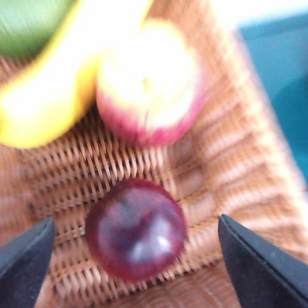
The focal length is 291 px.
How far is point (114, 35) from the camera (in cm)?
18.9
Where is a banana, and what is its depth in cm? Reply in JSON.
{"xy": [37, 96], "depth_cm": 17.4}
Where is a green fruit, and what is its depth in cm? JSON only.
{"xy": [12, 22], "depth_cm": 19.3}
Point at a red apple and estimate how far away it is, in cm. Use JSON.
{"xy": [148, 84], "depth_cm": 17.0}
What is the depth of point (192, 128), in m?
0.23
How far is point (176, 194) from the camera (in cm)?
22.3
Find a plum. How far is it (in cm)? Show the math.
Position in the image: (136, 230)
Opposite edges: (100, 265), (172, 198)
Apparent size = √((172 − 100)² + (265 − 198)²) = 98 px
Physical size ≈ 5.5 cm
Distance = focal length × physical size ÷ apparent size = 291 × 5.5 ÷ 98 = 16.3 cm
